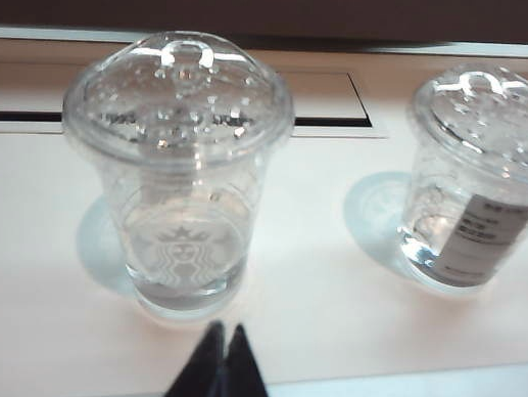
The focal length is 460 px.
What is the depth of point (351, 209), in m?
0.332
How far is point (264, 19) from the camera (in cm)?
48.3
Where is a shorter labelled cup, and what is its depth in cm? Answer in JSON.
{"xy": [489, 179], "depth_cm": 21.6}
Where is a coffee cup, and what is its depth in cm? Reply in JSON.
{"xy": [180, 171], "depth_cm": 17.5}
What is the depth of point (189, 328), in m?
0.250
